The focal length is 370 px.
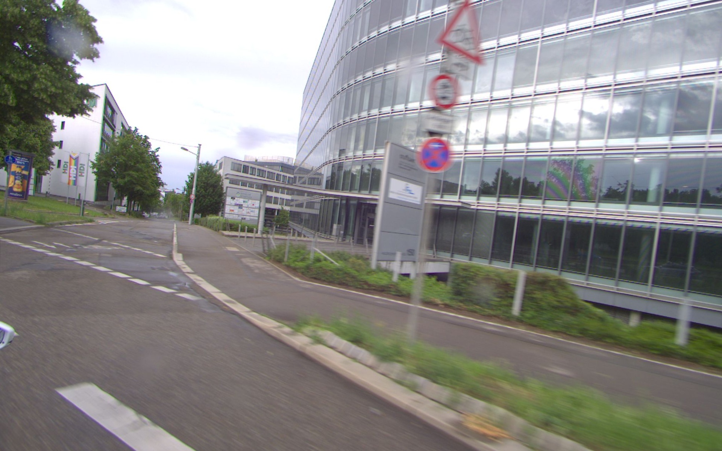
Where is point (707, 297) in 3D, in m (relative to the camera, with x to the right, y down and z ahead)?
(16.68, 2.85, 17.93)

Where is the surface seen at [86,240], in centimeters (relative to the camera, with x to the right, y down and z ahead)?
(-1001, 17, 1346)

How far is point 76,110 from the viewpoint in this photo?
48.1 feet

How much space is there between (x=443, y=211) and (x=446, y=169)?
2351 cm

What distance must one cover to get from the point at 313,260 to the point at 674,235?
758 inches

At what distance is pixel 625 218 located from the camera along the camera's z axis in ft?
65.8

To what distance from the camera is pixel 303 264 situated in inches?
414

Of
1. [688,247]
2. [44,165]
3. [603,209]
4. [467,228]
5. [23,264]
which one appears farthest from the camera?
[44,165]

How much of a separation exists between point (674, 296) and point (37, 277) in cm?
2480

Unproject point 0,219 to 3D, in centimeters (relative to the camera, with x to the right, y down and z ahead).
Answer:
(-1600, -67, 1640)

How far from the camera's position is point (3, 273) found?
20.9 feet

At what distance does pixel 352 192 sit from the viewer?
34.4 metres

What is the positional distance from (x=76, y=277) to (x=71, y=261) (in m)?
2.04

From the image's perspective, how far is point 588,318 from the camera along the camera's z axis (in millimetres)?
7278

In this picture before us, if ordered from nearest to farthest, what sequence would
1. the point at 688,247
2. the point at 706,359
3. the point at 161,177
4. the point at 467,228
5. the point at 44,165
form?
the point at 706,359
the point at 688,247
the point at 467,228
the point at 44,165
the point at 161,177

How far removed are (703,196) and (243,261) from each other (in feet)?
70.9

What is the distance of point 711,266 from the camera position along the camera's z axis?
1781 cm

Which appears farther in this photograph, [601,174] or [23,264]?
[601,174]

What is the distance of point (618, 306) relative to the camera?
793 inches

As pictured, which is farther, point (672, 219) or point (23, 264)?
point (672, 219)

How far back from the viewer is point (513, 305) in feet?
24.7

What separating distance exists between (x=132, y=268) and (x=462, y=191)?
72.6 ft

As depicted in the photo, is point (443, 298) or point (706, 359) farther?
point (443, 298)
